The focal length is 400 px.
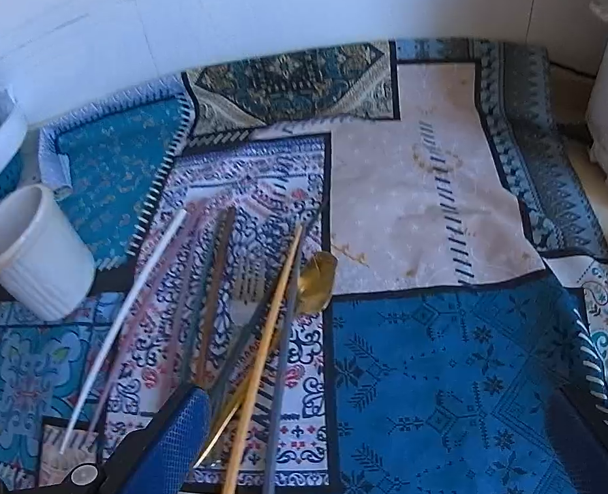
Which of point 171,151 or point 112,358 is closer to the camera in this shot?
point 112,358

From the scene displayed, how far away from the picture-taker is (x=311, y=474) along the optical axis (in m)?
0.21

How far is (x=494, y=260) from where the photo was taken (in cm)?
28.2

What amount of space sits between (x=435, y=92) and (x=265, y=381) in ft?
1.15

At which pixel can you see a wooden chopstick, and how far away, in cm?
[254, 386], 24.6 cm

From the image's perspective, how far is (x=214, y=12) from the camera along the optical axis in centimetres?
38.9

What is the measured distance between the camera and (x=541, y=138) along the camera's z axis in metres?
0.36

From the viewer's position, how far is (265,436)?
23.2 cm

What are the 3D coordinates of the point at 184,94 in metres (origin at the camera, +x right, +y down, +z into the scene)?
(-0.152, -0.186, 0.458)

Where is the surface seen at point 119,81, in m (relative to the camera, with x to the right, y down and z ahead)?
(-0.247, -0.214, 0.456)

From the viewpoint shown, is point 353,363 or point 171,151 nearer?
point 353,363

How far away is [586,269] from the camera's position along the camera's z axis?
258 mm

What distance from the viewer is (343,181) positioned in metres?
0.36

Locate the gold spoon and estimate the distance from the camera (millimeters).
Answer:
[316, 274], 288 millimeters

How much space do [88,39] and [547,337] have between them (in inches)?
22.71

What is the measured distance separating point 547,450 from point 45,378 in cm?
38.5

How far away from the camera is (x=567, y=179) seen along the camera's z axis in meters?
0.33

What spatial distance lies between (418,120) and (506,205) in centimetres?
15.1

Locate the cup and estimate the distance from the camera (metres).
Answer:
(37, 254), 0.268 metres

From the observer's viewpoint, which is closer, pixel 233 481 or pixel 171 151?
pixel 233 481
